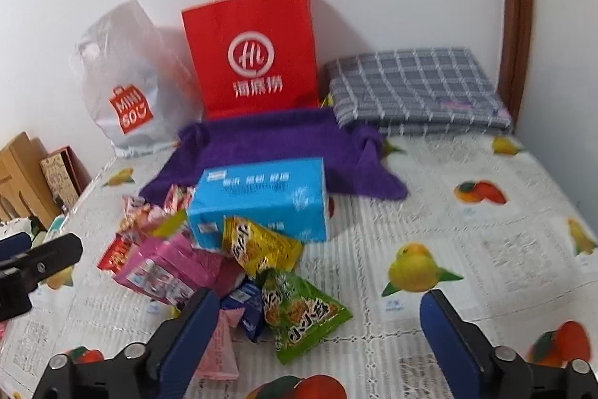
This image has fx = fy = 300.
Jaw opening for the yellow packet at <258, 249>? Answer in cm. Something like 5.0 cm.
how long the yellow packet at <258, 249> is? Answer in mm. Roughly 83 mm at its longest.
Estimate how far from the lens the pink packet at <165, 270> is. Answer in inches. Approximately 9.4 in.
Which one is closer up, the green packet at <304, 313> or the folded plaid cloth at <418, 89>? That would be the green packet.
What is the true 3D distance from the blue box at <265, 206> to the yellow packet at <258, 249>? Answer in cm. Estimated: 4.6 cm.
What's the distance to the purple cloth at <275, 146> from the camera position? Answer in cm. 49.6 cm, roughly.
